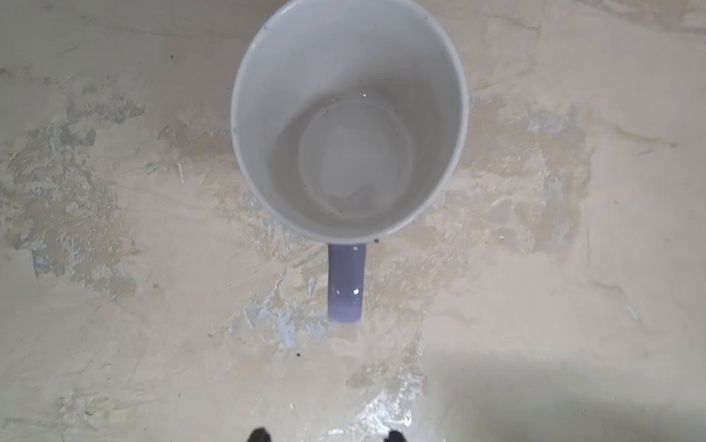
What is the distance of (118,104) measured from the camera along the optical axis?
0.752 ft

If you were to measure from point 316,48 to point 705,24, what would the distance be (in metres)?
0.215

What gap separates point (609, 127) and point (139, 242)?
0.940ft

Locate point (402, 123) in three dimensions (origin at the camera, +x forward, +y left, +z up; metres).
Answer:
(0.217, -0.028, 0.052)

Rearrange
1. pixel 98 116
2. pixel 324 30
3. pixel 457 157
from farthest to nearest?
1. pixel 98 116
2. pixel 324 30
3. pixel 457 157

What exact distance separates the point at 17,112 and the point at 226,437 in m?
0.240

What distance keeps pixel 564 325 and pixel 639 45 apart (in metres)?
0.151

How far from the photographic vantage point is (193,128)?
22.6 cm

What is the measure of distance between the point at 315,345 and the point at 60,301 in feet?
0.559

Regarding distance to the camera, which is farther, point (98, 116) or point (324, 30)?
point (98, 116)

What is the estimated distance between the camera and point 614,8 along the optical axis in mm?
215

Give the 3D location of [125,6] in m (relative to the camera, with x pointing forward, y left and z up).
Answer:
(0.231, 0.144, 0.126)

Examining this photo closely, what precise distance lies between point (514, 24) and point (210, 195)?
20.2cm

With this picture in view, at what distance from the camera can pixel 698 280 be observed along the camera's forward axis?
0.207 meters

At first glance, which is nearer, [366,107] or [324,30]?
[324,30]

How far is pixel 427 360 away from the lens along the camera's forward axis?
213 mm

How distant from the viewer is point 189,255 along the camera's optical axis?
0.223 meters

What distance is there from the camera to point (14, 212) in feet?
0.759

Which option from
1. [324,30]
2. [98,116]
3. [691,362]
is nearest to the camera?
[324,30]

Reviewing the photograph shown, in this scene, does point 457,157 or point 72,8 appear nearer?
point 457,157

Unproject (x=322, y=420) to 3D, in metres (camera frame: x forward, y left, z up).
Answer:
(0.215, 0.020, -0.115)

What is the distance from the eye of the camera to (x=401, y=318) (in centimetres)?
21.5

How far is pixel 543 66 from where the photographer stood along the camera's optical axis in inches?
8.49
